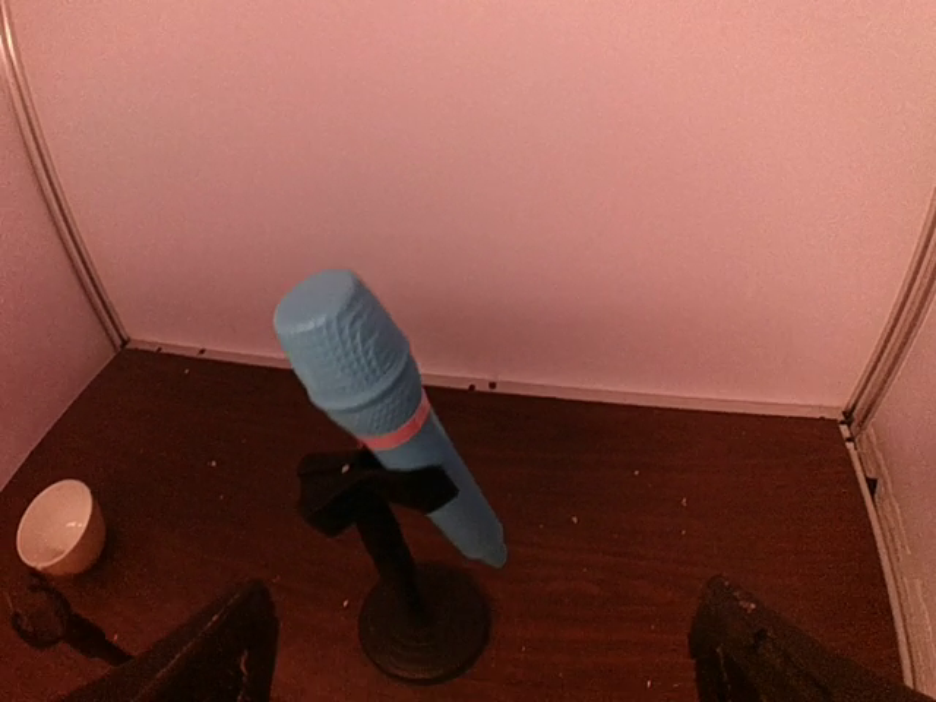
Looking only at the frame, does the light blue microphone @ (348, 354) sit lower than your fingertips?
No.

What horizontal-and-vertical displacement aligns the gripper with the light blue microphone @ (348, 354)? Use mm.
Left: 45 mm, up: 18 mm.

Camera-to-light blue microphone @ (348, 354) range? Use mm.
166 mm.

